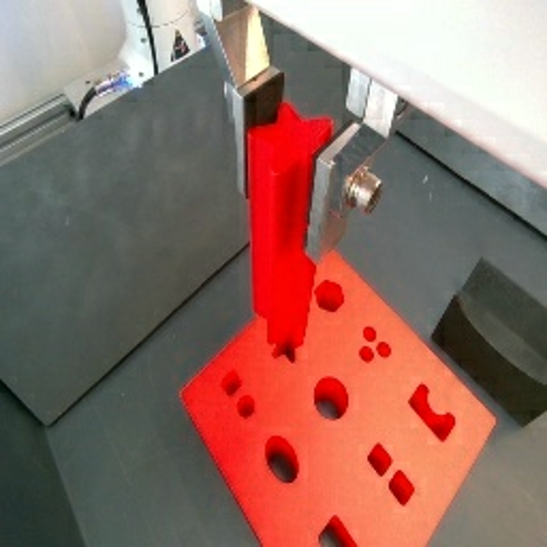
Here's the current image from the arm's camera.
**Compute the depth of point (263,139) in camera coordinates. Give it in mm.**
129 millimetres

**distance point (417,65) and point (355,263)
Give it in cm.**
42.1 centimetres

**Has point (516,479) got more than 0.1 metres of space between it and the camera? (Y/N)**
Y

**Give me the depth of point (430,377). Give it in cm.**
34.7 centimetres

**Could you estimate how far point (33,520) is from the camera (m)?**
0.288 metres

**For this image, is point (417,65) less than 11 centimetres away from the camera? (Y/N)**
Y

